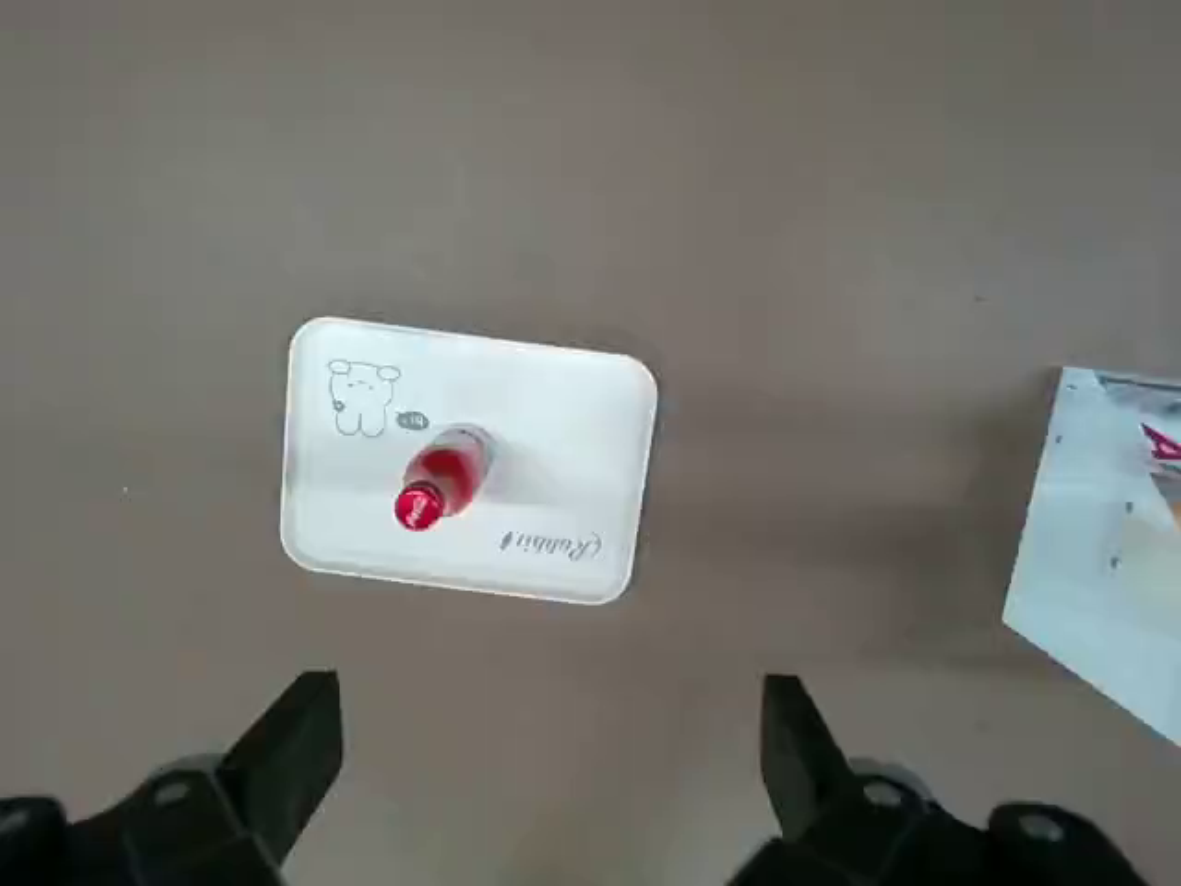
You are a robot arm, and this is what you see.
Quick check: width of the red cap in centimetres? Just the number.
3.0

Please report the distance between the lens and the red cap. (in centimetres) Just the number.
43.8

